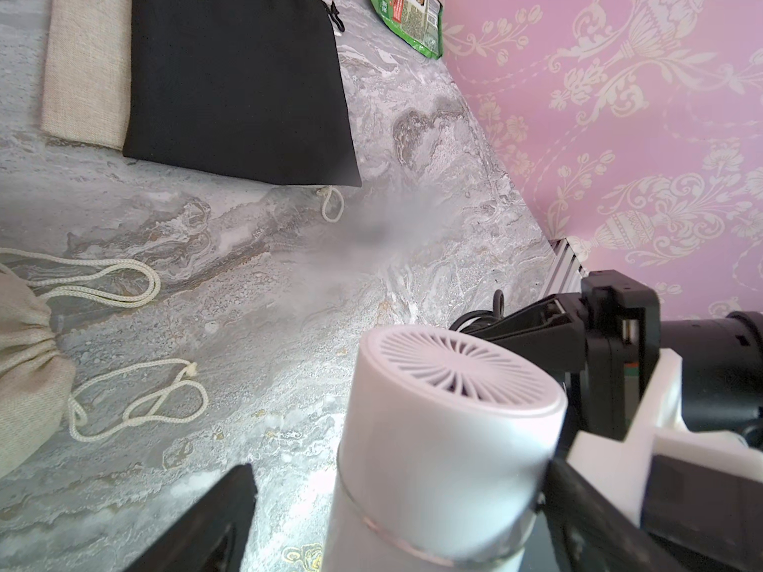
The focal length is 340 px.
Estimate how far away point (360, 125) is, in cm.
45.4
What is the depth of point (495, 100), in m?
0.667
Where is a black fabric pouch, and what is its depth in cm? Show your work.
Location: (239, 106)
Endpoints: (131, 85), (343, 89)
Apparent span = √((343 − 131)² + (89 − 85)²) = 212 px
True span ≈ 20.6 cm
Distance = focal length × true span / apparent span = 340 × 20.6 / 212 = 33.0 cm
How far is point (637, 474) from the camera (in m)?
0.093
